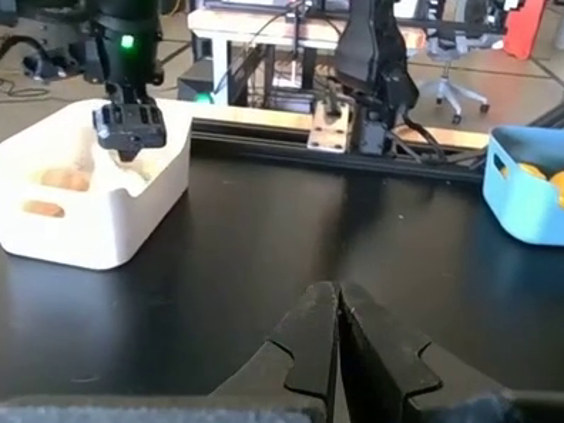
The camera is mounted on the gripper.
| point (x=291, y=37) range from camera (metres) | 1.6 |
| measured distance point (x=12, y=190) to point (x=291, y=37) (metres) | 1.3 |
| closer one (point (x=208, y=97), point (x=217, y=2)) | point (x=217, y=2) |
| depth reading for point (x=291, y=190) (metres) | 0.5 |
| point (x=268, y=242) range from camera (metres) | 0.5 |
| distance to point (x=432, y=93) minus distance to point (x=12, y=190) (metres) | 3.3 |
